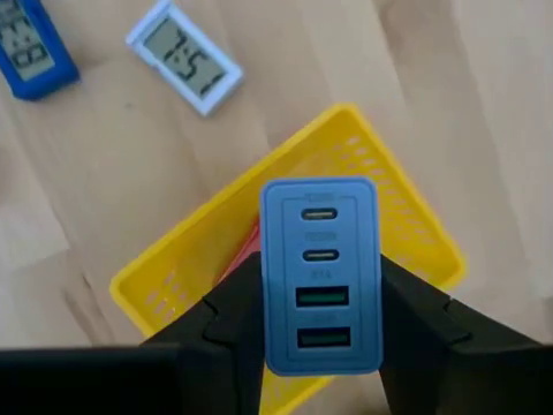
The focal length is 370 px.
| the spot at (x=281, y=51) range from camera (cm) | 23 |
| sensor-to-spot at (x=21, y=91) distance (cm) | 21 |
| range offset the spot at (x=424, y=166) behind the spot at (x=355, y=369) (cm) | 16 |
